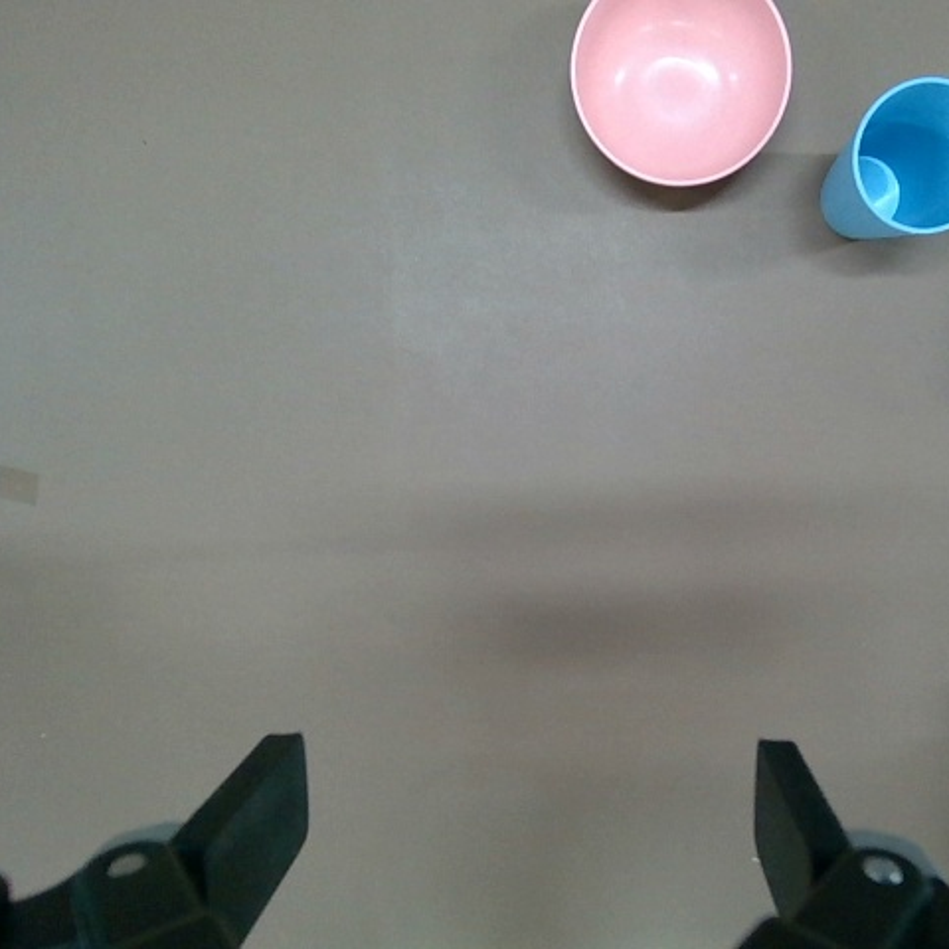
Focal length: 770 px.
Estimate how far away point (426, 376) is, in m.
0.539
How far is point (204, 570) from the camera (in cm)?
55.8
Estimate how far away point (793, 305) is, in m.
0.534
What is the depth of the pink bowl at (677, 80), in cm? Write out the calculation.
Real size: about 13.4 cm
Opposite edges: (574, 92), (789, 92)
Size in pixels = 789 - 574 = 215 px
Depth = focal length * real size / size in pixels = 770 * 13.4 / 215 = 48.0 cm
